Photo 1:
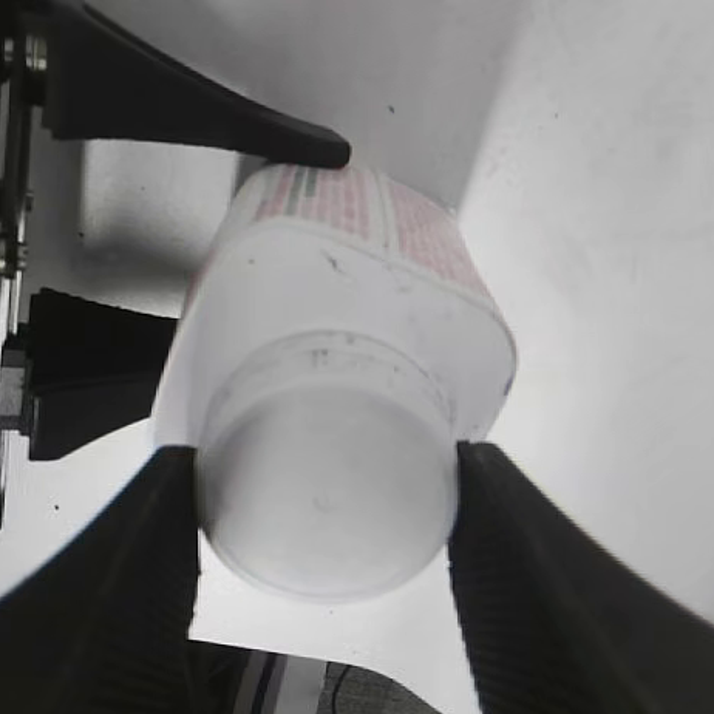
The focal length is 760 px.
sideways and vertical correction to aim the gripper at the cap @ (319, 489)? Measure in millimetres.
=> left 1 millimetre and up 9 millimetres
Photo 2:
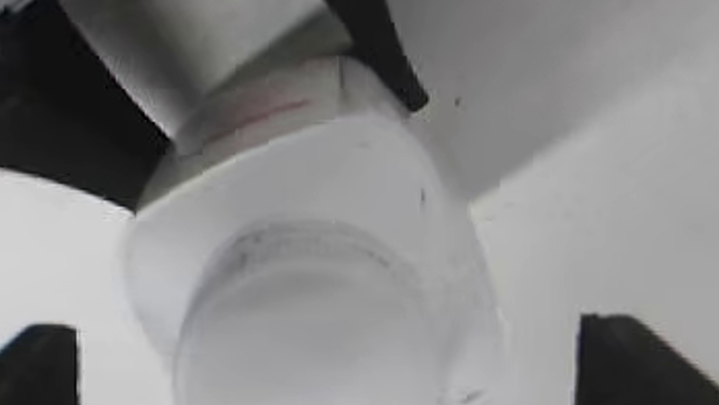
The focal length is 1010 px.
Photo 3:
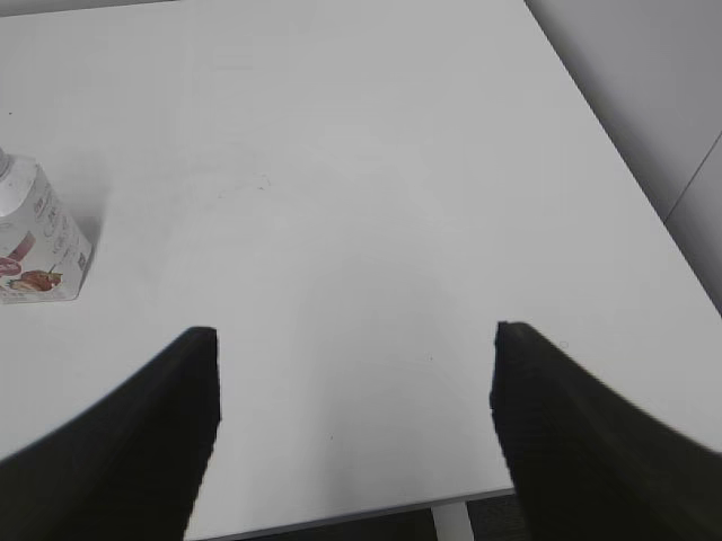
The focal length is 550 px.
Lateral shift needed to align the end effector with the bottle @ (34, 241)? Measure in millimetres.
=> left 223 millimetres
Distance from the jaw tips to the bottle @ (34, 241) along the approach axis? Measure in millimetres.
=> roughly 266 millimetres
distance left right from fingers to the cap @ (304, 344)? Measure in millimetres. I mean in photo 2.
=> left 3 millimetres
